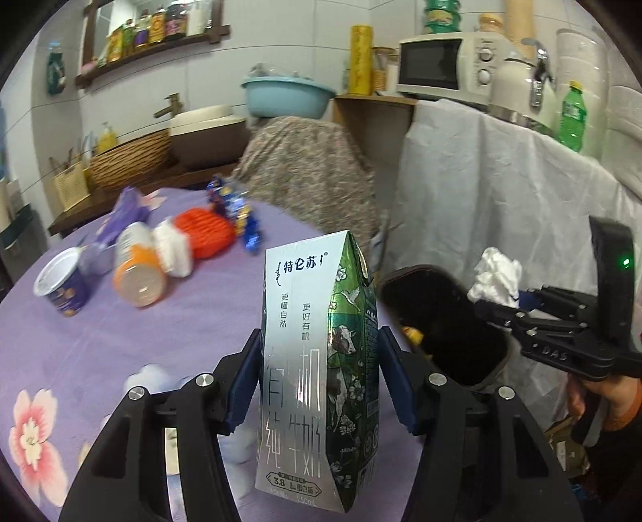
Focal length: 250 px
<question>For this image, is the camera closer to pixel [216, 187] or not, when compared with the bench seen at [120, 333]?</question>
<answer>no</answer>
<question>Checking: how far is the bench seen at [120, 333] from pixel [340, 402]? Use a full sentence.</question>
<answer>The real-world distance between the bench seen at [120, 333] and pixel [340, 402] is approximately 9.6 inches.</answer>
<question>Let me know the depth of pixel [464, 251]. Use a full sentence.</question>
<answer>The depth of pixel [464, 251] is 20.9 inches.</answer>
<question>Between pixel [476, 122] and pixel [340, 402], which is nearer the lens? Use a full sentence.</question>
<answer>Comparing pixel [340, 402] and pixel [476, 122], the smaller distance from the camera belongs to pixel [340, 402].</answer>
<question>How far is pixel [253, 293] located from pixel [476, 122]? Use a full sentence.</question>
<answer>The real-world distance between pixel [253, 293] and pixel [476, 122] is approximately 22.7 inches.</answer>
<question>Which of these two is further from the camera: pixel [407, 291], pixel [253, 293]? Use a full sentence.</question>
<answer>Comparing pixel [253, 293] and pixel [407, 291], the more distant object is pixel [407, 291].</answer>
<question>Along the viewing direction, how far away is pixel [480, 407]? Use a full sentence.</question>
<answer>The distance from the camera to pixel [480, 407] is 2.4 inches.</answer>
